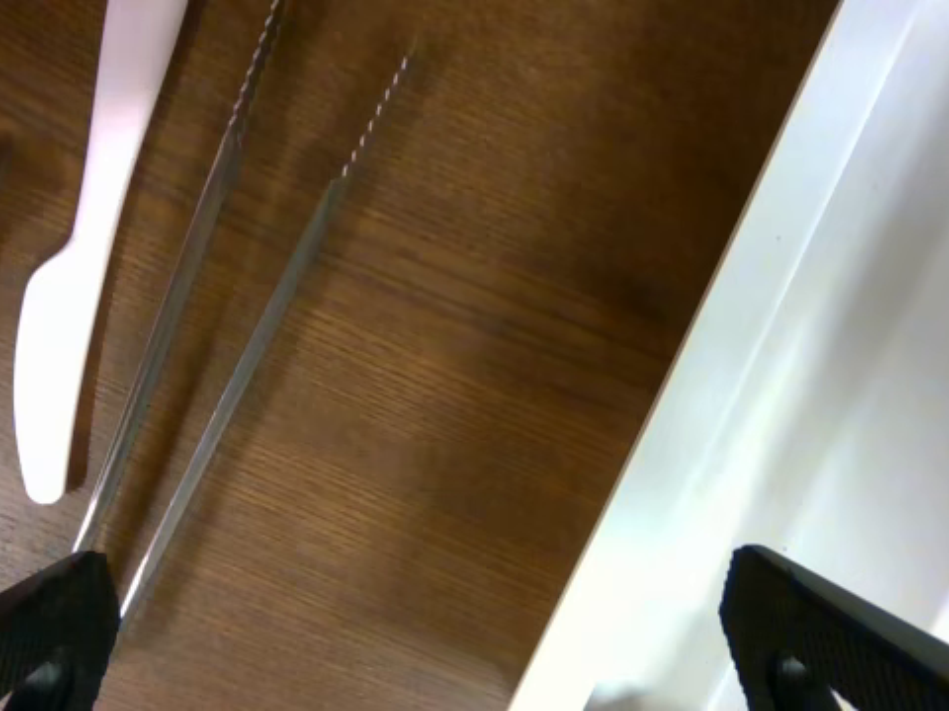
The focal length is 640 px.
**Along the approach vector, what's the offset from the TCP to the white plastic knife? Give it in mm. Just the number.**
112

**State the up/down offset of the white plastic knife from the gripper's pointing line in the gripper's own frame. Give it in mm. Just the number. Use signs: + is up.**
3

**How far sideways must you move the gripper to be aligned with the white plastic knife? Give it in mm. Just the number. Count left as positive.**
112

